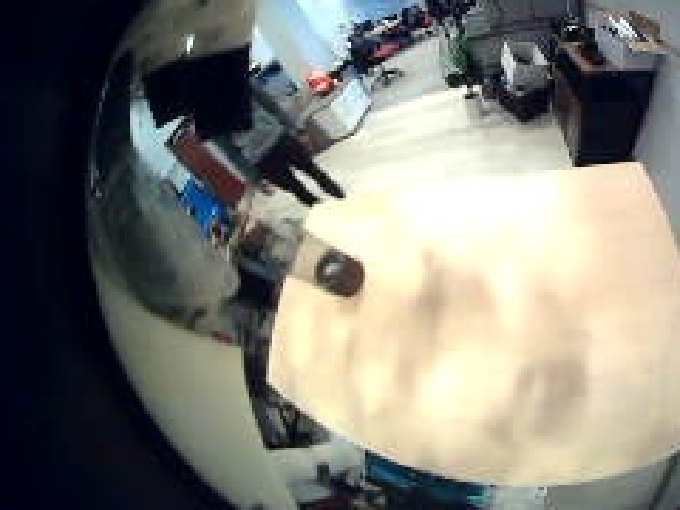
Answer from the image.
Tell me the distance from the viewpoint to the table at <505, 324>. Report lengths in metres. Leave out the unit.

0.34

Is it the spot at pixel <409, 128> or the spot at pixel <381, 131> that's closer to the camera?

spot at pixel <409, 128>

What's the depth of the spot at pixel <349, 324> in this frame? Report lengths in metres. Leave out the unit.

0.63

